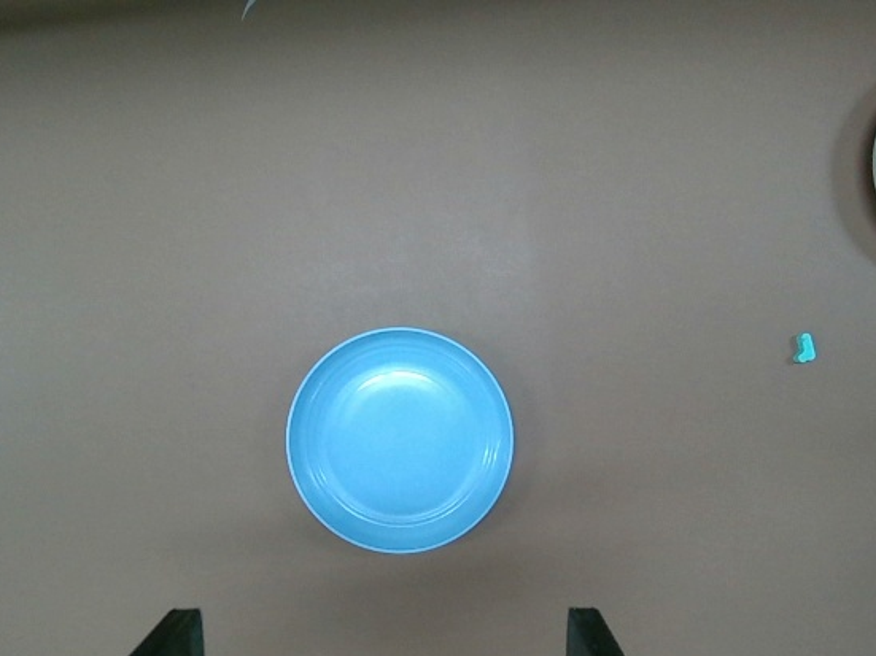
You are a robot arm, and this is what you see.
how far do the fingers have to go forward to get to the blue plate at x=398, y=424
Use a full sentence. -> The remaining forward travel before the fingers are even with the blue plate at x=398, y=424 is 39cm.
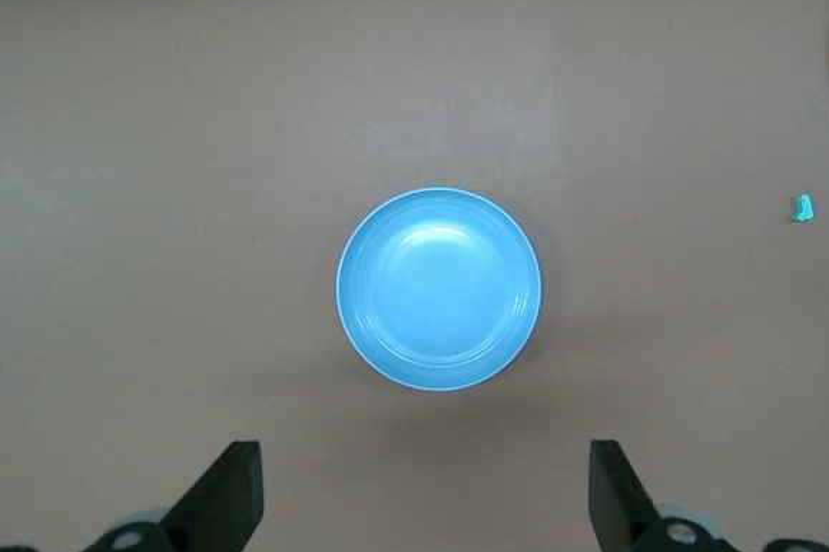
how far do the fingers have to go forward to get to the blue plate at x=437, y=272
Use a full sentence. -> The remaining forward travel before the fingers are even with the blue plate at x=437, y=272 is 39cm.
